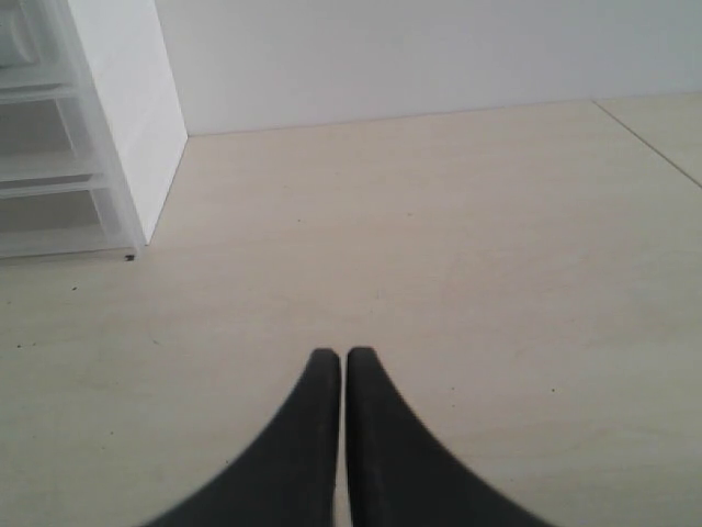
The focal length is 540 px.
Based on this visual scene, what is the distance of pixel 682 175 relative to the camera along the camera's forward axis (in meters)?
0.523

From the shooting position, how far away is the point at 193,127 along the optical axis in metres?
0.663

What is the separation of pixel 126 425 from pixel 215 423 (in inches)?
2.09

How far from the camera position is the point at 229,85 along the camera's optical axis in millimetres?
635

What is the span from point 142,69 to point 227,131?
170 mm

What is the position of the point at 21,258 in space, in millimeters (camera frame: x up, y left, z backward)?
(-15, 284, -472)

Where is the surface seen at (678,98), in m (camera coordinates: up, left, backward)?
(0.177, -0.408, -0.676)

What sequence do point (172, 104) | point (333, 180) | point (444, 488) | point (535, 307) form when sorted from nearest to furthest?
point (444, 488)
point (535, 307)
point (333, 180)
point (172, 104)

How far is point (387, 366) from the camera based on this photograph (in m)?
0.347

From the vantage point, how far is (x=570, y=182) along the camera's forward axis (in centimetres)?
52.3

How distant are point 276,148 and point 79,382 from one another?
1.153 feet

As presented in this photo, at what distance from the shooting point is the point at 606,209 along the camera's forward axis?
1.581 ft

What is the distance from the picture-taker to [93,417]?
1.077ft

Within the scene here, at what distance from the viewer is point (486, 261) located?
0.430m

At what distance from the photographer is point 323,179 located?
1.834 ft

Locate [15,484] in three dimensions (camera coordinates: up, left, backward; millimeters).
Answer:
(-132, 180, -294)

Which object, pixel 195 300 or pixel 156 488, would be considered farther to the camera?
pixel 195 300

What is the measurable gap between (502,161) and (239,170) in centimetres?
28.0

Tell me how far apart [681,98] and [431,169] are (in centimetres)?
36.0

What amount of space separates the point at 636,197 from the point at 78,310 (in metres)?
0.481

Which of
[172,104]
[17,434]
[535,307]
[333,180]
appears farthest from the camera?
[172,104]

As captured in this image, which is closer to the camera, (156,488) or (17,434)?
(156,488)
